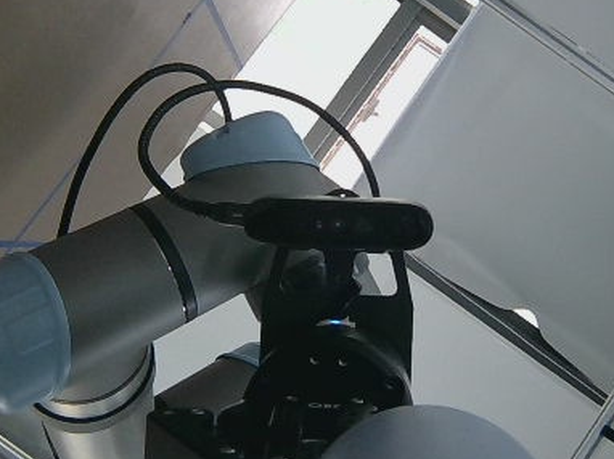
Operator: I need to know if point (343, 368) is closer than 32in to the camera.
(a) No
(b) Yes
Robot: b
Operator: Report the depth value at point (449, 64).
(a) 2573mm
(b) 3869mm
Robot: a
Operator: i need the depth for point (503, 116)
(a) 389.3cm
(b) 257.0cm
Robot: b
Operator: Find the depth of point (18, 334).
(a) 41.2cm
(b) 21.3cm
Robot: a
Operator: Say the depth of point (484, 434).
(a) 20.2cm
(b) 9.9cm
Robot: a
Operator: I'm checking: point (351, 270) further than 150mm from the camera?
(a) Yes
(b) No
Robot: a
